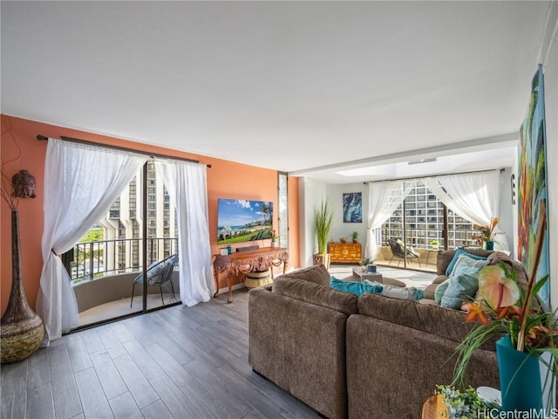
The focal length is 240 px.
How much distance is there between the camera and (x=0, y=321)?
2.31 metres

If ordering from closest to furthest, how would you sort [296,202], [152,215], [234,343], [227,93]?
[227,93] < [234,343] < [152,215] < [296,202]

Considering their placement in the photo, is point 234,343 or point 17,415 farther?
point 234,343

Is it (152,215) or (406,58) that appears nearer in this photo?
(406,58)

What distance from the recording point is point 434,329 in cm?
133

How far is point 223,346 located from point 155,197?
9.97 ft

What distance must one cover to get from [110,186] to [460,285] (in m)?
3.99

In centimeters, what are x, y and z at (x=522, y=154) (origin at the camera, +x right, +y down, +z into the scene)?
(253, -57, 253)

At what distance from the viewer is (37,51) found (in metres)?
1.54

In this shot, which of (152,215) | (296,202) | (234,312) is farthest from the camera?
(296,202)

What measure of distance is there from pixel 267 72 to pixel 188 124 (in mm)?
1362

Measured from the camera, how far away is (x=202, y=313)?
347 cm

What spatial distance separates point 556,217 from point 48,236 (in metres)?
4.16

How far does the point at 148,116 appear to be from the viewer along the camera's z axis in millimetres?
2549

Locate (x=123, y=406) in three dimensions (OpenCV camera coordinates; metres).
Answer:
(-1.16, 1.47, 1.81)

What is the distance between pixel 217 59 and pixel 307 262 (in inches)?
204

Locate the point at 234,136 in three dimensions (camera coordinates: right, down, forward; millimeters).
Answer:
(-580, -958, 3201)

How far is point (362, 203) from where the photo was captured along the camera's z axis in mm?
6996

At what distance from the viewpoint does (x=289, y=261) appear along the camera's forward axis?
600 cm

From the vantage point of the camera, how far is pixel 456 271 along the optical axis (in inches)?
117

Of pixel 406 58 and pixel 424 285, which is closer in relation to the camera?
pixel 406 58

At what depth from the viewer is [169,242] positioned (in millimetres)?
4816

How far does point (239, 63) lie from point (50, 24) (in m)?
1.04
